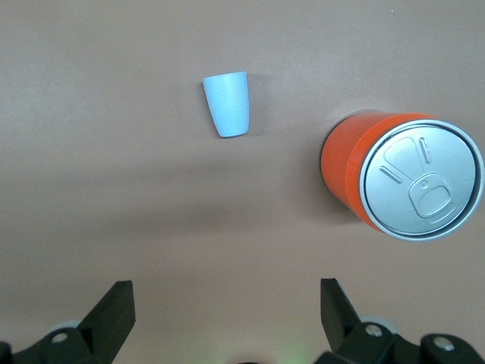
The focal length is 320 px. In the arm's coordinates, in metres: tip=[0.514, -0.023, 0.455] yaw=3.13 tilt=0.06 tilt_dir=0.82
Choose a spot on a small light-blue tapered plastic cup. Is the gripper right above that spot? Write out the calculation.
Small light-blue tapered plastic cup: pixel (225, 89)
Going straight down, the gripper lands at: (250, 160)
Error right in the image ~ -0.039 m
Error up in the image ~ 0.130 m
Image right, in the arm's axes = (cos(yaw), sin(yaw)) = (cos(3.13), sin(3.13)) = (-1.000, 0.012)
Image up, in the arm's axes = (-sin(yaw), cos(yaw)) = (-0.012, -1.000)
Move = error right * image right + error up * image up = -0.039 * (-1.000, 0.012) + 0.130 * (-0.012, -1.000) = (0.037, -0.130) m
Goal = tip + move = (0.514, -0.023) + (0.037, -0.130) = (0.551, -0.153) m
Length of the move = sqrt(0.037**2 + (-0.130)**2) = 0.135 m
Lined up (within 0.02 m)? 0.135 >= 0.02, so no
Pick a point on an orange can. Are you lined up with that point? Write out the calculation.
Orange can: pixel (407, 171)
Going straight down, the gripper lands at: (250, 160)
Error right in the image ~ 0.210 m
Error up in the image ~ 0.013 m, ignoring height (the point only appears below the landing spot because of the viewpoint)
Image right, in the arm's axes = (cos(yaw), sin(yaw)) = (cos(3.13), sin(3.13)) = (-1.000, 0.012)
Image up, in the arm's axes = (-sin(yaw), cos(yaw)) = (-0.012, -1.000)
Move = error right * image right + error up * image up = 0.210 * (-1.000, 0.012) + 0.013 * (-0.012, -1.000) = (-0.210, -0.010) m
Goal = tip + move = (0.514, -0.023) + (-0.210, -0.010) = (0.304, -0.033) m
Length of the move = sqrt((-0.210)**2 + (-0.010)**2) = 0.210 m
Lined up (within 0.02 m)? 0.210 >= 0.02, so no
